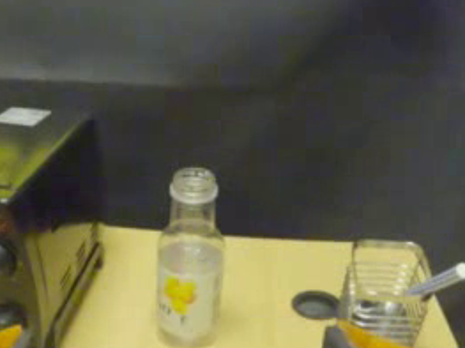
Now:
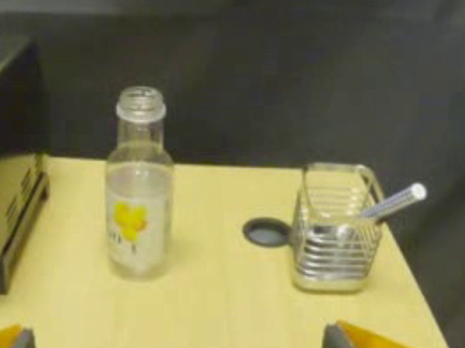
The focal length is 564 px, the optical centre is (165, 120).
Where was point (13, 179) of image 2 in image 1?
[68, 249]
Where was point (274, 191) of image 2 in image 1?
[325, 265]
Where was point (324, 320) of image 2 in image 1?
out of view
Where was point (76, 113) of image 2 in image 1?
[133, 184]
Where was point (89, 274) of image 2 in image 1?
[138, 342]
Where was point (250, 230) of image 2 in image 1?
[299, 302]
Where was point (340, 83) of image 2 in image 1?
[395, 154]
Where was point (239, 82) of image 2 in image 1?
[296, 153]
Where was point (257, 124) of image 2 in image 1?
[313, 194]
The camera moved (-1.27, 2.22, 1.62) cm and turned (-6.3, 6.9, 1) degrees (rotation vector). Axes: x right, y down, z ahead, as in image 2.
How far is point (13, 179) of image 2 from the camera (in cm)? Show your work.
Same point in image 1: (68, 249)
Lens distortion: too large to triangulate
Estimated depth ≈ 50.5 cm
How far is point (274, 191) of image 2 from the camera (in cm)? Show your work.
Same point in image 1: (325, 265)
Lens distortion: too large to triangulate
Estimated depth ≈ 66.4 cm
